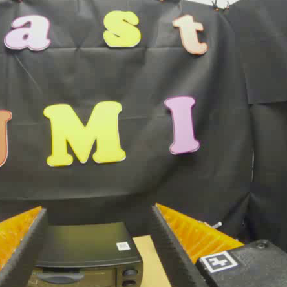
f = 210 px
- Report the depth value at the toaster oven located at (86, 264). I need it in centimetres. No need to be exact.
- 39 cm.
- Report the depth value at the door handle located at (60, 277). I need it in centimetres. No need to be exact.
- 35 cm.
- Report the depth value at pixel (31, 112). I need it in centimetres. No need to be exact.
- 83 cm.
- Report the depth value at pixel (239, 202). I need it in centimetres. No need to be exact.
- 106 cm.
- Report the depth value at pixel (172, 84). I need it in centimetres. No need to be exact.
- 105 cm.
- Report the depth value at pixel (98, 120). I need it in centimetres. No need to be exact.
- 92 cm.
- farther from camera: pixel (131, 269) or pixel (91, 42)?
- Pixel (91, 42).
